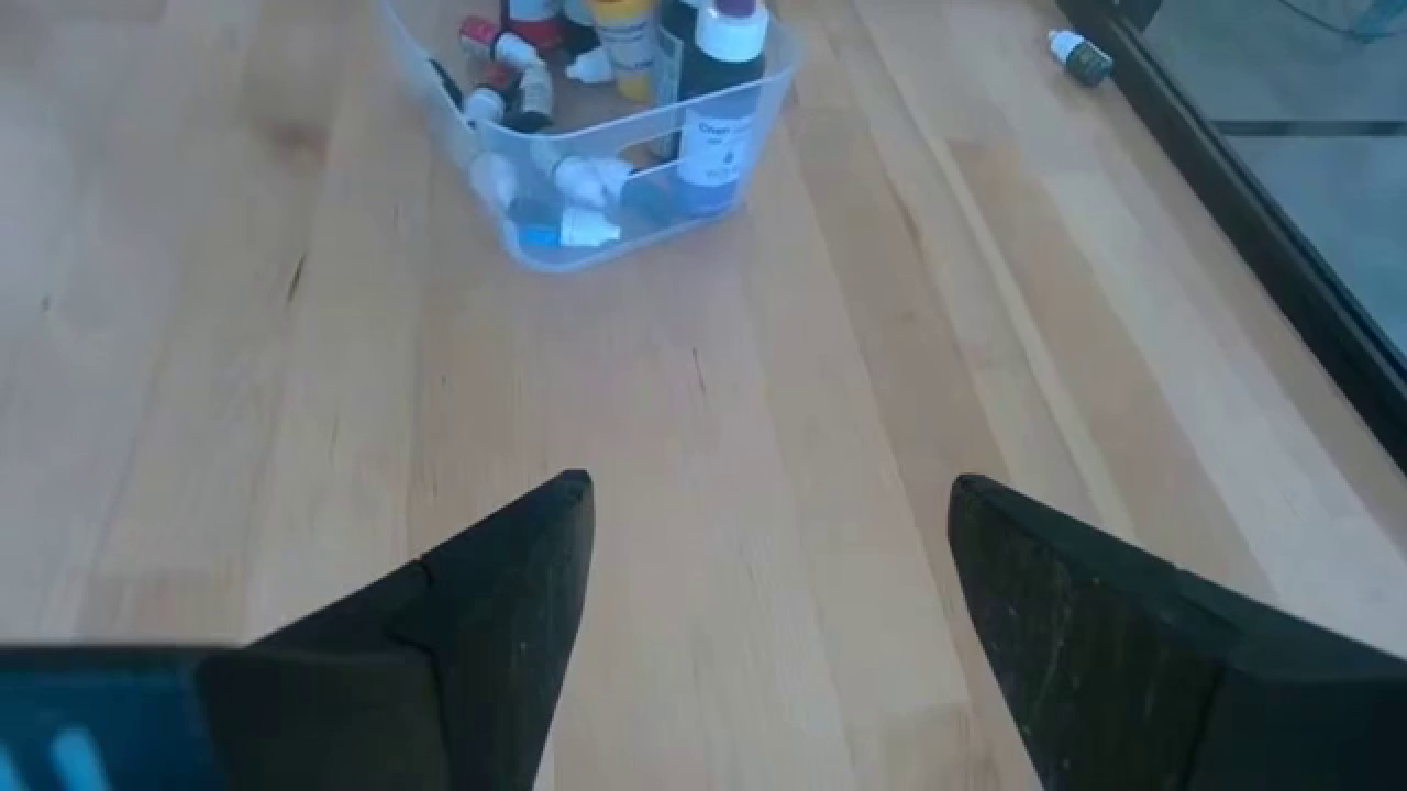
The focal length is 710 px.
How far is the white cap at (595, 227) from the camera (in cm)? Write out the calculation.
Physical size ≈ 2.6 cm
Endpoints: (561, 227), (618, 227)
Apparent size = 618 - 561 = 57 px
Distance from the camera = focal length · physical size / apparent size = 710 · 2.6 / 57 = 32.4 cm
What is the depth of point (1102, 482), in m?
0.298
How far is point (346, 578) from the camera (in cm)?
23.5
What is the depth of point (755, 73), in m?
0.282
